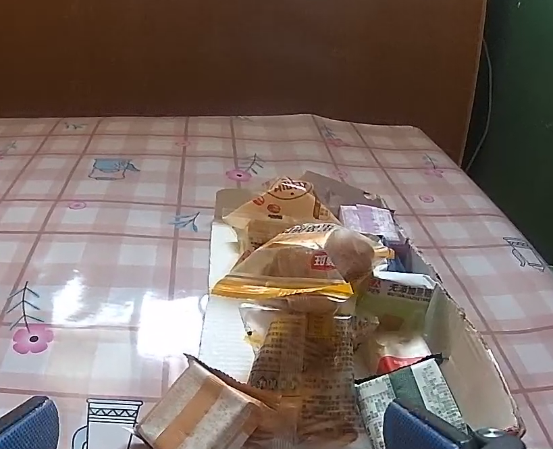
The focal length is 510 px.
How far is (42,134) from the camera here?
0.757 metres

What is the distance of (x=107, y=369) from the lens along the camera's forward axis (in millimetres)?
343

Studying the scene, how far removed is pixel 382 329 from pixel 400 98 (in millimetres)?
1133

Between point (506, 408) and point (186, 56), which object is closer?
point (506, 408)

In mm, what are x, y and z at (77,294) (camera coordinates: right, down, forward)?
(-175, 58, 415)

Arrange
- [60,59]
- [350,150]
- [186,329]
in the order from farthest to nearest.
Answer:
[60,59] → [350,150] → [186,329]

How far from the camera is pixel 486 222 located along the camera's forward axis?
0.630 meters

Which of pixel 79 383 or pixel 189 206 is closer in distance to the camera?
pixel 79 383

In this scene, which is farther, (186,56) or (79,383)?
(186,56)

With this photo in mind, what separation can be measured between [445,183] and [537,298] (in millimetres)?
272

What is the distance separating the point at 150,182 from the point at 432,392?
1.457 ft

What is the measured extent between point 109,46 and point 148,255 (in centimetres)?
92.8

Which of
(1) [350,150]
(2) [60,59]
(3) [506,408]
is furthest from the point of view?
(2) [60,59]

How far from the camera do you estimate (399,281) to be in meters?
0.380

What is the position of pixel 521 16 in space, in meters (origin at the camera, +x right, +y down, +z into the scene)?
(0.672, -0.585, 1.179)

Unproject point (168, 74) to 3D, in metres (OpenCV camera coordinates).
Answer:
(-0.275, -0.398, 1.261)

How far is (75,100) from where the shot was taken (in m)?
1.244

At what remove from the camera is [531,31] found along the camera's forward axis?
115.3 centimetres

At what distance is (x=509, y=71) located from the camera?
1.267m

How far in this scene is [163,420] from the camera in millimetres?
269

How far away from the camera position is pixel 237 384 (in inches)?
11.31

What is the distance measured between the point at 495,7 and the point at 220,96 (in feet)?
2.759

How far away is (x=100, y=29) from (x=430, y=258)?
1.043 metres
